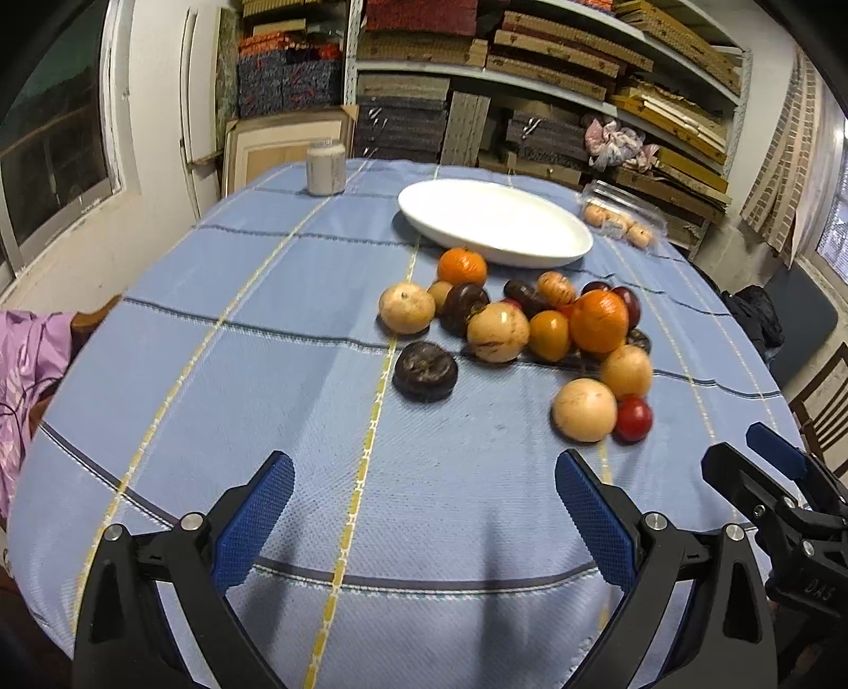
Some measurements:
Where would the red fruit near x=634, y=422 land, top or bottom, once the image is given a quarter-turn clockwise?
bottom
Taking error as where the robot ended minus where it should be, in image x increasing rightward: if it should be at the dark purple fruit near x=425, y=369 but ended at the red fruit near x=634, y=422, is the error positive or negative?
positive
